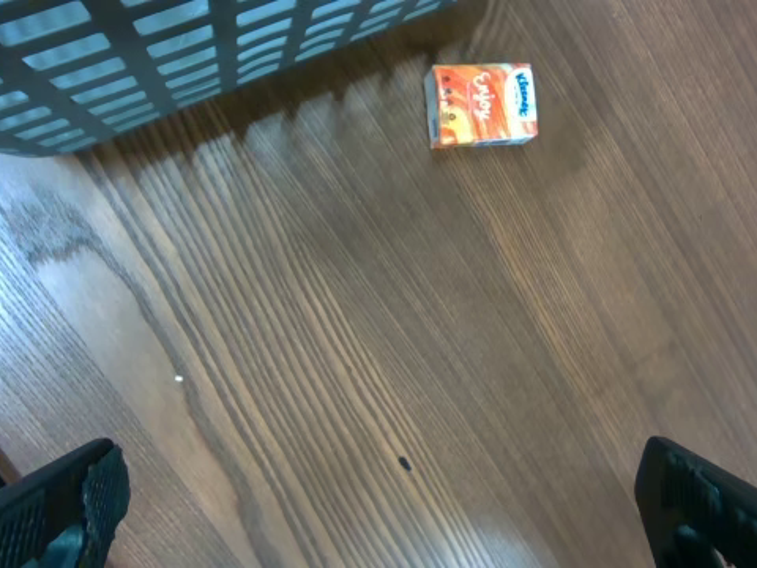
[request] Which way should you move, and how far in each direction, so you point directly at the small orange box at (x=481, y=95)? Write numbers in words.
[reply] right seven centimetres / up four centimetres
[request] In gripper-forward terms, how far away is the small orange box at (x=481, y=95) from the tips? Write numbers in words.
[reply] thirty centimetres
